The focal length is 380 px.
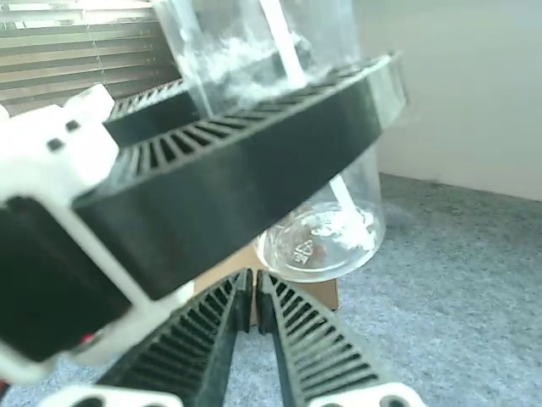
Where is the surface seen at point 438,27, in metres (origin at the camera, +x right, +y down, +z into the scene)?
(0.172, -0.193, 0.420)

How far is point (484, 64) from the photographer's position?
0.404m

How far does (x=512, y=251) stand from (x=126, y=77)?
2.110 ft

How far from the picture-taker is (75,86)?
0.629 meters

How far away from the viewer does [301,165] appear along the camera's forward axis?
0.073 m

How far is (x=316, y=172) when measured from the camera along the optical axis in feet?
0.246

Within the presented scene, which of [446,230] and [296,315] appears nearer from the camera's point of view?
[296,315]

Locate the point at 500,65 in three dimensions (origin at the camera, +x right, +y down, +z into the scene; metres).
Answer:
(0.227, -0.142, 0.394)

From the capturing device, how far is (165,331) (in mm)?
92

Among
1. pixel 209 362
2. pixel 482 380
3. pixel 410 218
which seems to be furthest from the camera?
pixel 410 218

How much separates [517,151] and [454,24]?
153 mm

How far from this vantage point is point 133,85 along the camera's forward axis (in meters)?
0.689

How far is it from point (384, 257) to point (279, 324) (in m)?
0.287

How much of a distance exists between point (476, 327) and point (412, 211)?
0.182 metres

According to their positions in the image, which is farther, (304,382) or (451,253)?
(451,253)

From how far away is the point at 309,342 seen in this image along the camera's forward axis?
3.52 inches

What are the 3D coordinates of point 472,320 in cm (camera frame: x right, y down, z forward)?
(14.1, 8.6, 28.2)

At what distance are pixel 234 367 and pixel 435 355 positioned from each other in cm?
13.9

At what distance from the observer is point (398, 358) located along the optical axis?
0.261 metres

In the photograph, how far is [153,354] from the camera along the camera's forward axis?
0.086 metres

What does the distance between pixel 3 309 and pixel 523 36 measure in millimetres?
453

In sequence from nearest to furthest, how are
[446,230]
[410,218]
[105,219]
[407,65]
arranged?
[105,219], [446,230], [410,218], [407,65]

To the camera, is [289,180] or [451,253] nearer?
[289,180]
